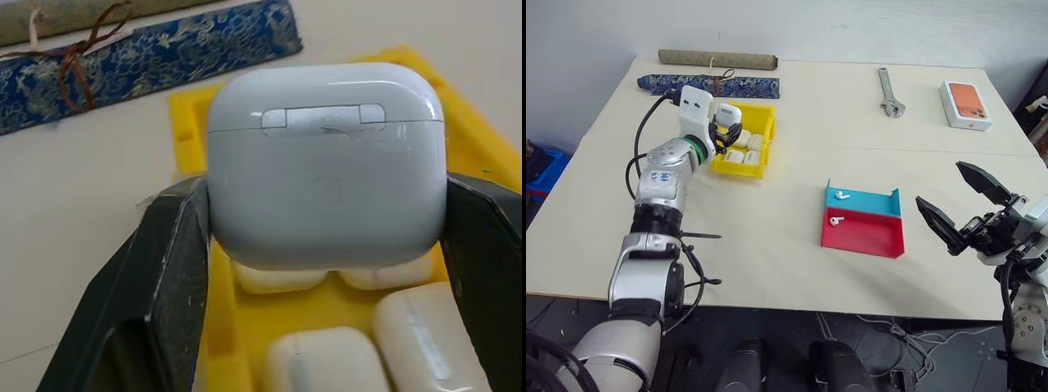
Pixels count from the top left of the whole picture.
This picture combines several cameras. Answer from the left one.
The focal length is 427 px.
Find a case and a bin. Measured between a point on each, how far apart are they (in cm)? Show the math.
Case: pixel (324, 160), depth ~ 8.7 cm
Bin: pixel (491, 156), depth ~ 15.7 cm
Offset across the image ~ 7.1 cm
Depth offset = 15.7 - 8.7 = 7.0 cm
Total distance = sqrt(offset across the image**2 + depth offset**2) = sqrt(7.1**2 + 7.0**2) = 10.0 cm
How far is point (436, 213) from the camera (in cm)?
8.8
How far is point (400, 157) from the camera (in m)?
0.086
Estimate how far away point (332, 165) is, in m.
0.087
